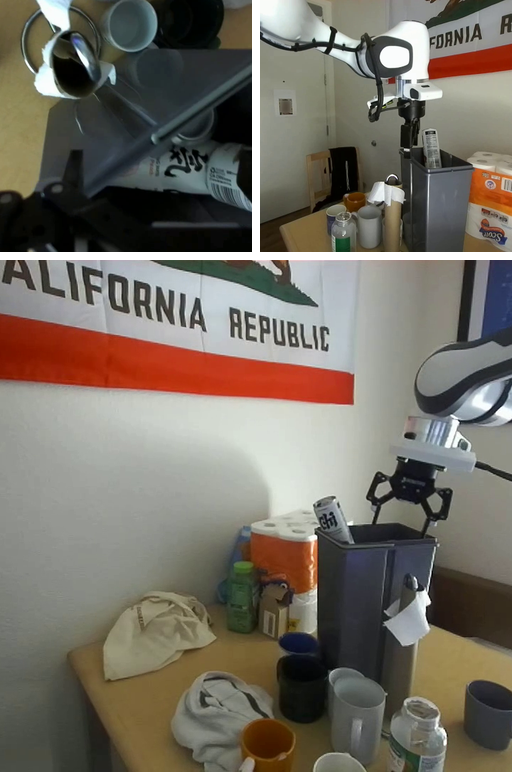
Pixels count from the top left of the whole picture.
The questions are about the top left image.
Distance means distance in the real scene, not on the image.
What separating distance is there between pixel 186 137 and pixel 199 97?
0.213 ft

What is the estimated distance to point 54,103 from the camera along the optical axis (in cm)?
52.2

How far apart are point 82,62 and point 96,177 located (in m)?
0.084

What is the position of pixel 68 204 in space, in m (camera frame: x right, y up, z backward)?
(-0.021, -0.029, -0.103)

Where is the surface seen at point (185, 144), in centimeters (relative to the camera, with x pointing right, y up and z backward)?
(5.3, -1.6, -26.3)

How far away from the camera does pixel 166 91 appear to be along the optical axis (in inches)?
9.83

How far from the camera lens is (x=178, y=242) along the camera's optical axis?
0.089 metres

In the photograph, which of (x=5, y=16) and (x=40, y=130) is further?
(x=40, y=130)

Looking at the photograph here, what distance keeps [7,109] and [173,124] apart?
1.296 feet

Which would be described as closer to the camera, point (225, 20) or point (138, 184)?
point (138, 184)

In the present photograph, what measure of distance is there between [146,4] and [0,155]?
1.201 ft

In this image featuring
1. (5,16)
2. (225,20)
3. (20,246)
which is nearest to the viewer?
(20,246)

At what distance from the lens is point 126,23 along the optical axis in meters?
0.474

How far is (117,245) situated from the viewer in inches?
3.12

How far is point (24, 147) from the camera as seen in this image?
0.532m

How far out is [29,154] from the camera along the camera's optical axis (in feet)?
1.769

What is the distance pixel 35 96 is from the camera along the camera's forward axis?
19.97 inches
